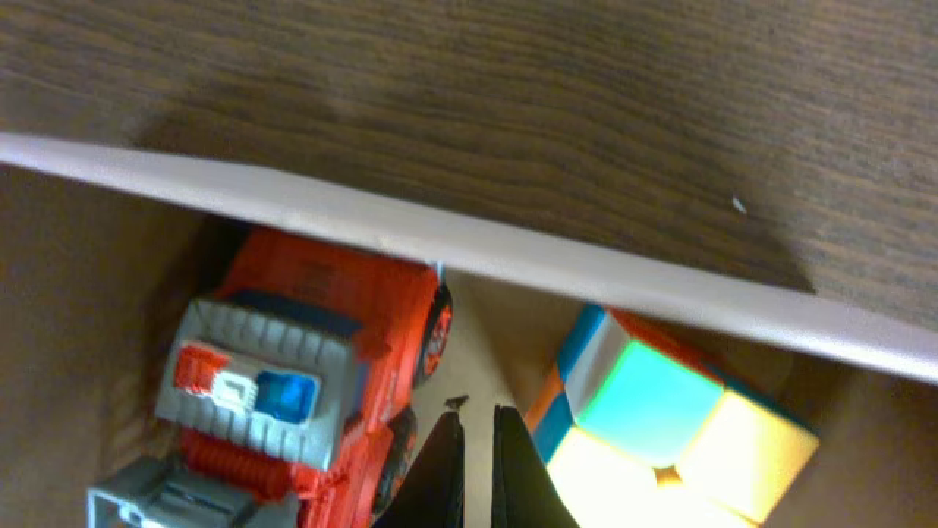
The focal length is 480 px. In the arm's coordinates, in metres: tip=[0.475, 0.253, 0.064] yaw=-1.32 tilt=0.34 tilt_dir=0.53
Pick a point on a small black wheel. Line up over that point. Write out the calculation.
Small black wheel: at (441, 310)
Spot straight below the gripper: (485, 343)
Error right in the image ≈ -0.012 m
Error up in the image ≈ 0.015 m
Image right, in the arm's axes = (cos(yaw), sin(yaw)) = (cos(-1.32), sin(-1.32)) = (0.248, -0.969)
Image up, in the arm's axes = (-sin(yaw), cos(yaw)) = (0.969, 0.248)
Move = error right × image right + error up × image up = -0.012 × (0.248, -0.969) + 0.015 × (0.969, 0.248) = (0.012, 0.015) m
Goal = tip + move = (0.475, 0.253) + (0.012, 0.015) = (0.487, 0.268) m
Length of the move = √(0.012² + 0.015²) = 0.019 m
Lined up before the move (within 0.02 m)? 0.019 < 0.02, so yes
